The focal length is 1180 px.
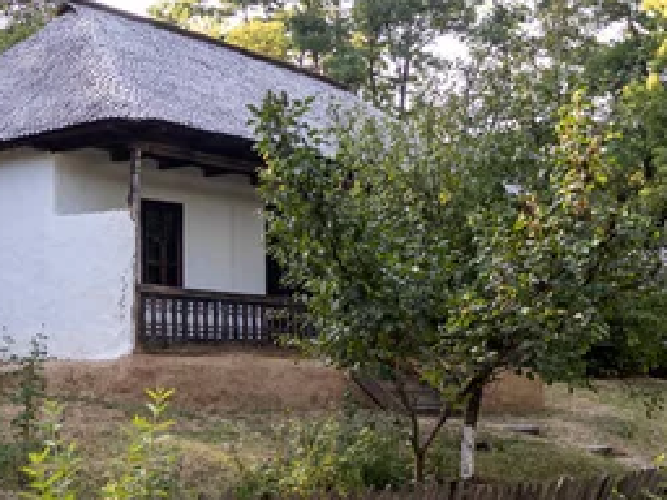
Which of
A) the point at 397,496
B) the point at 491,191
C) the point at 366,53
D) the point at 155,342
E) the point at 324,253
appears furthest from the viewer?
the point at 366,53

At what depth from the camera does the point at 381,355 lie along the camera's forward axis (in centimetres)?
841

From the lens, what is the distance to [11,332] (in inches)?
652

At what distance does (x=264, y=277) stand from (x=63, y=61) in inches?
187

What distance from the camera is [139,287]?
15.5 metres

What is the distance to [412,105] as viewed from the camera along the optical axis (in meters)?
12.3

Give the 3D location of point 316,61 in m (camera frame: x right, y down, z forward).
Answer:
(-0.64, -6.45, 41.51)

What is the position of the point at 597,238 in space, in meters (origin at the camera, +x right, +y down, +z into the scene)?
(1.69, -0.06, 7.99)

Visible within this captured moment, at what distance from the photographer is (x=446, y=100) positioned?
11.8m

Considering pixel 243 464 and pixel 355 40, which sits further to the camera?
pixel 355 40

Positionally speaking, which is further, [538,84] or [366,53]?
[366,53]

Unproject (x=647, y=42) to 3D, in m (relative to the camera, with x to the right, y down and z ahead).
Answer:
(9.07, -6.00, 36.77)

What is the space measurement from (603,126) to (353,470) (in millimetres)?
3401

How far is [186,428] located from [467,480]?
500cm

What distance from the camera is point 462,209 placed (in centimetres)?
985

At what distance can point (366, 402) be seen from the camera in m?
16.9

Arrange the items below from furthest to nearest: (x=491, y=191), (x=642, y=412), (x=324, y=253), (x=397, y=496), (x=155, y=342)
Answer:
(x=642, y=412)
(x=155, y=342)
(x=491, y=191)
(x=324, y=253)
(x=397, y=496)

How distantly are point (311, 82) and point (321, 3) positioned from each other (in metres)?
19.1

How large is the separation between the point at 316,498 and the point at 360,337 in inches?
86.8

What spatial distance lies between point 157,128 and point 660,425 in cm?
912

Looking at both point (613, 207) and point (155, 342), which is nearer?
point (613, 207)

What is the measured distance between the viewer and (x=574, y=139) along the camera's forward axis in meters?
8.69

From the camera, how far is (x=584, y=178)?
8.62m
